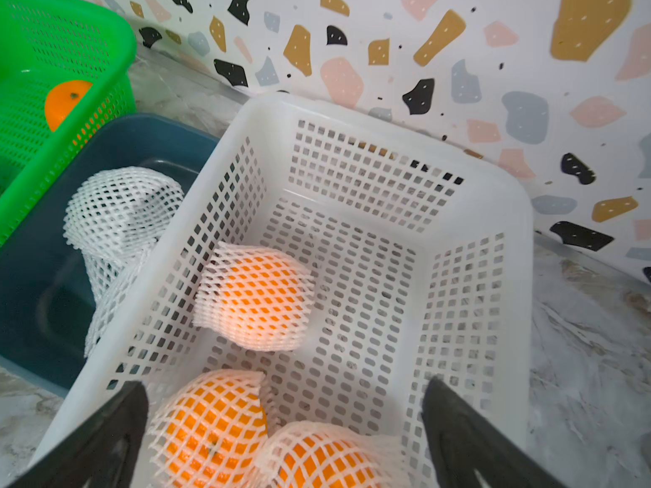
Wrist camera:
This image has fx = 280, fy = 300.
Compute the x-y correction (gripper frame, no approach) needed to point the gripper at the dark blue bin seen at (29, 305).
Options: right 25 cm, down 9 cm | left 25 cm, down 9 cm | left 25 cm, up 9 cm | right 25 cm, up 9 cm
left 25 cm, down 9 cm
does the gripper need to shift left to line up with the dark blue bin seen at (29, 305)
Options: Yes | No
Yes
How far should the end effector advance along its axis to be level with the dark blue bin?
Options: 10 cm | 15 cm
15 cm
